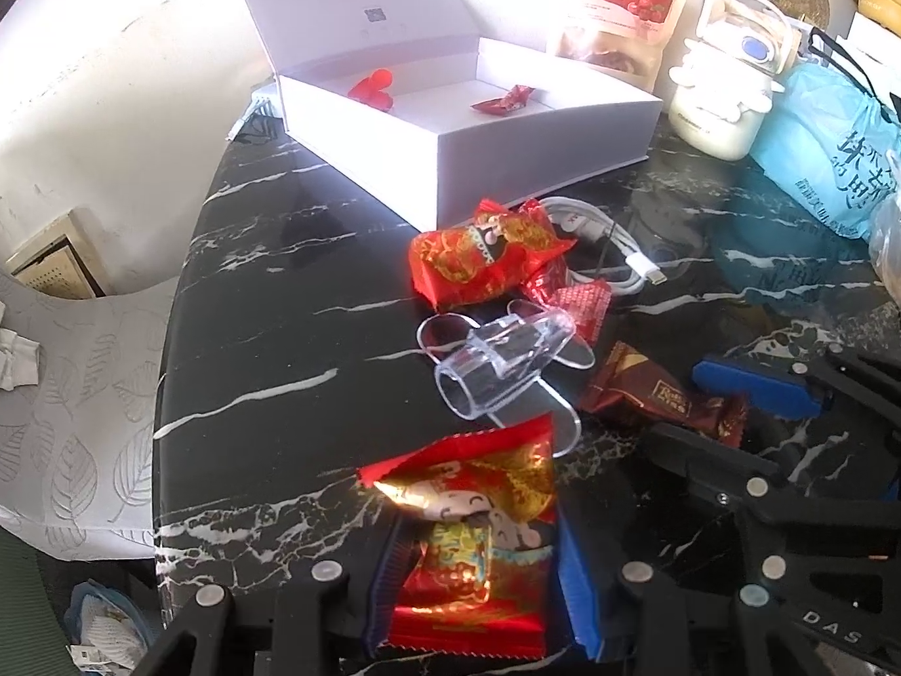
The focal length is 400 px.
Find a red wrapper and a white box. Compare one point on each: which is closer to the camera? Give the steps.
Red wrapper: pixel (472, 264), depth: about 15.1 cm
White box: pixel (461, 166), depth: about 17.1 cm
Compare the depths: 15.1 < 17.1
Closer: red wrapper
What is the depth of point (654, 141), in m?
0.313
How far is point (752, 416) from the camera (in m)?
0.158
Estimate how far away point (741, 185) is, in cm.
29.6
